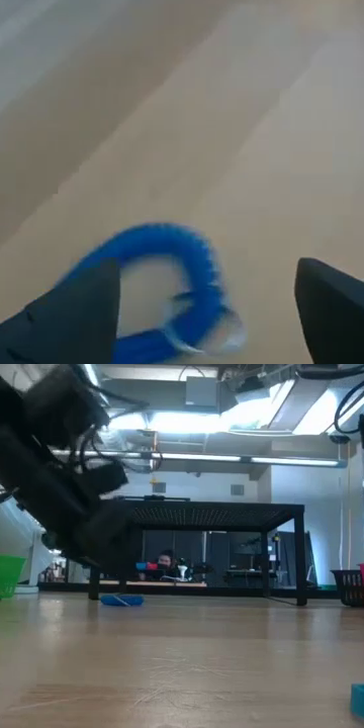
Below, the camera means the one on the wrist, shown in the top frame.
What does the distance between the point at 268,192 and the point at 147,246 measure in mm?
52

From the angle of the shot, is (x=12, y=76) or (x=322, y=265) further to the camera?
(x=12, y=76)

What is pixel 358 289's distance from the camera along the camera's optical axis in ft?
0.283

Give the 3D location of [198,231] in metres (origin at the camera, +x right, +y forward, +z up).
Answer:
(0.006, 0.157, -0.018)

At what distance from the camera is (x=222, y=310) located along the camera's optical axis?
0.138 m

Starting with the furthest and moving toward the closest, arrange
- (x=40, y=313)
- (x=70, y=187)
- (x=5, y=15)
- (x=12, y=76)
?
(x=5, y=15)
(x=12, y=76)
(x=70, y=187)
(x=40, y=313)

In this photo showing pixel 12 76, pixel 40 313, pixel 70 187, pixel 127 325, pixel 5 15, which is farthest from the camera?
pixel 5 15

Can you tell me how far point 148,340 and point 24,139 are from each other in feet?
0.337

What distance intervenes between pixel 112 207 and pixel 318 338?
94 millimetres

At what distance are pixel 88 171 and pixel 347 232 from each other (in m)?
0.102

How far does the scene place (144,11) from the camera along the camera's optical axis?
0.224 m

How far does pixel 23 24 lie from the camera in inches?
8.73

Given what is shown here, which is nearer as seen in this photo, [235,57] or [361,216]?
[361,216]

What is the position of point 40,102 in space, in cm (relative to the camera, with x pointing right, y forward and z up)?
(-6.4, 19.3, 3.6)

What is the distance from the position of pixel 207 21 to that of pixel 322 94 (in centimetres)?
7.0

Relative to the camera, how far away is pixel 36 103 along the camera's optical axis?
0.192 meters

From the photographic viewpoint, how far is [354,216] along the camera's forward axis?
159 millimetres

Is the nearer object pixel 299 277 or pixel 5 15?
pixel 299 277

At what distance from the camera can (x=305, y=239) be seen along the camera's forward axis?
15.4 cm

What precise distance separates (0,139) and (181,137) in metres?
0.078

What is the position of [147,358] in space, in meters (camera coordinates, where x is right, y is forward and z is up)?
(-0.011, 0.127, -0.054)

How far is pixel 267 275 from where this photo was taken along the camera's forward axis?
14.7cm

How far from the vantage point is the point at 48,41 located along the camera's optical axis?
0.704ft
